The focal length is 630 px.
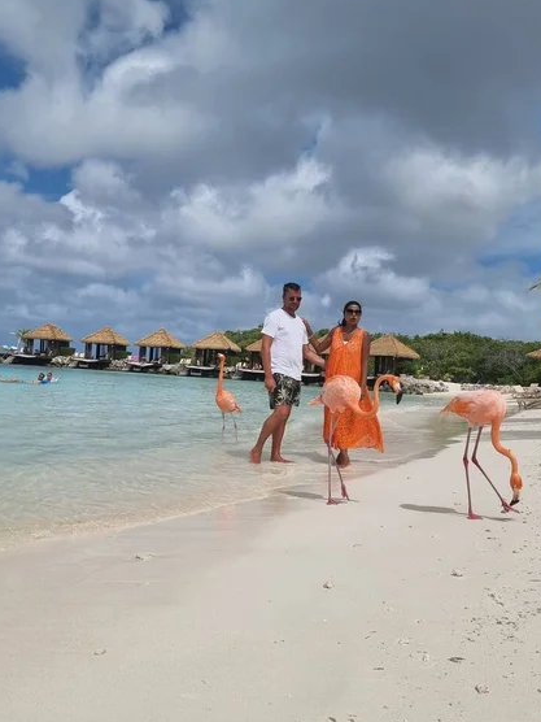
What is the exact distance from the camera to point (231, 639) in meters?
2.28

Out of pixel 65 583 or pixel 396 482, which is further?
pixel 396 482

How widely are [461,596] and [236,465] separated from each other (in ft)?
16.0

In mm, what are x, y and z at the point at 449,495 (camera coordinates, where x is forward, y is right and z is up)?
(5303, 1501, -1127)

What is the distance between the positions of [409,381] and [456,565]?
50.2 metres

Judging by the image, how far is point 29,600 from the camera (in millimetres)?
2725

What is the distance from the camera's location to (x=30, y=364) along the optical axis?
77.8 meters

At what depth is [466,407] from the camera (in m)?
5.07

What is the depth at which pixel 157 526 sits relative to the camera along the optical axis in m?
4.32

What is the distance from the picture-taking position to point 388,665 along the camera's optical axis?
6.77 ft

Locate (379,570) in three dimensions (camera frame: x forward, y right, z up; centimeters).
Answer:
(308, 53, -102)

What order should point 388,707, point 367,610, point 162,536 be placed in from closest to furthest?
point 388,707 → point 367,610 → point 162,536

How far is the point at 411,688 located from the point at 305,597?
0.83 m

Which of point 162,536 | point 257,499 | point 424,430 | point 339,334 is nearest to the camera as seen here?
point 162,536

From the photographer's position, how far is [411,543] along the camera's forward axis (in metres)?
3.61

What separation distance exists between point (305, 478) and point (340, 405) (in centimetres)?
118

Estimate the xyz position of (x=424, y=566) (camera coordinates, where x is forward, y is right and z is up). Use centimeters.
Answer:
(314, 77, -102)

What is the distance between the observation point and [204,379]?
197ft

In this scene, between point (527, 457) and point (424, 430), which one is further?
point (424, 430)

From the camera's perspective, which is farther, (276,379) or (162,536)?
(276,379)

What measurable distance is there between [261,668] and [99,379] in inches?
1650

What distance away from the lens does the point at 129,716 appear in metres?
1.77

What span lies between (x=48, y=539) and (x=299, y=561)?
5.46ft
